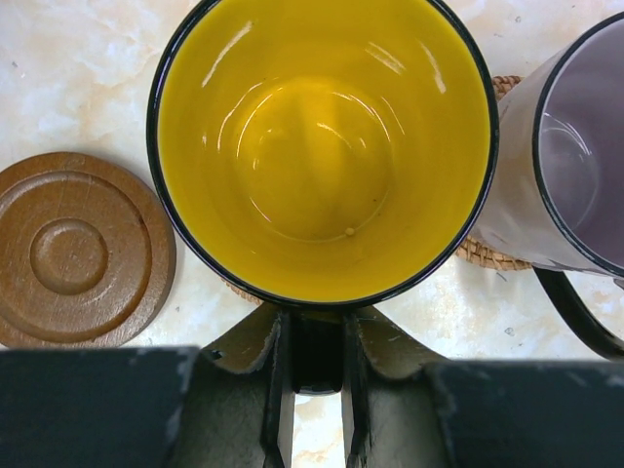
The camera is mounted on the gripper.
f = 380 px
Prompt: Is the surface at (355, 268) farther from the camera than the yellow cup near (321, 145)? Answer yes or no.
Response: no

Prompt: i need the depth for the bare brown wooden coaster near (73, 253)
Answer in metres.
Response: 0.200 m.

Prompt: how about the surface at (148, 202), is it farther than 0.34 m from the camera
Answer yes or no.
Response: no

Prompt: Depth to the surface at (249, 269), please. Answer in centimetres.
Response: Close to 10.2 cm.

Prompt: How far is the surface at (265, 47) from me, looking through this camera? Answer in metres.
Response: I'd say 0.109 m.

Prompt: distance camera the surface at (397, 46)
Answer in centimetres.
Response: Approximately 10.6 cm.

